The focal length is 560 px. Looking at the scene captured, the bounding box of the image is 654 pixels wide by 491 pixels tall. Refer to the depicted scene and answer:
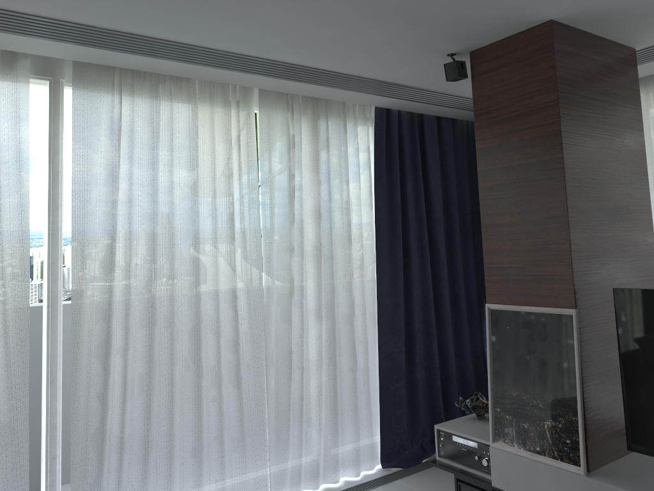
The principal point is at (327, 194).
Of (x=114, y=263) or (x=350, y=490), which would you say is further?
(x=350, y=490)

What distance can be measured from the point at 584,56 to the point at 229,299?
2345 millimetres

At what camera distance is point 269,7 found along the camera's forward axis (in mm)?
2413

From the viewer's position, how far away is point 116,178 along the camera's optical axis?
301 cm

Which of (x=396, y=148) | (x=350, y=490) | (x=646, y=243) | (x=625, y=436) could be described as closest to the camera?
(x=625, y=436)

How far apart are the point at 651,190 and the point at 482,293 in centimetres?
155

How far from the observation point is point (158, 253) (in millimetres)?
3149

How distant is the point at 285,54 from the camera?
2993 mm

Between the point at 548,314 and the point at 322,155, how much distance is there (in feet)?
6.13

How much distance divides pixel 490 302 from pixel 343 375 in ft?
4.43

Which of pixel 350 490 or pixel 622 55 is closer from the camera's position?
pixel 622 55

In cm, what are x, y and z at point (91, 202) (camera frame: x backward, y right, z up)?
(-299, -125, -4)

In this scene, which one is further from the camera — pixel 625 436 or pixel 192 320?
pixel 192 320

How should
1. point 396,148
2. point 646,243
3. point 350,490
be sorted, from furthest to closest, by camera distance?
point 396,148
point 350,490
point 646,243

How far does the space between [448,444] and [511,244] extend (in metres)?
1.20

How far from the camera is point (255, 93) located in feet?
12.6

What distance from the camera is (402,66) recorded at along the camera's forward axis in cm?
326

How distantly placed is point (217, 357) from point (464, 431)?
144cm

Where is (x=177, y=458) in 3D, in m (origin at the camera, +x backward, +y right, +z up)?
(-3.11, -0.83, -1.45)

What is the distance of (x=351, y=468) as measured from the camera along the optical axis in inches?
148

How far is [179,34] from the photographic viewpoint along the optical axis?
8.74 feet

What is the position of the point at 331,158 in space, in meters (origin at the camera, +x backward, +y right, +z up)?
(-3.99, 0.03, 0.26)

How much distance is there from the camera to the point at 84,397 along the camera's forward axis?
2.89 meters
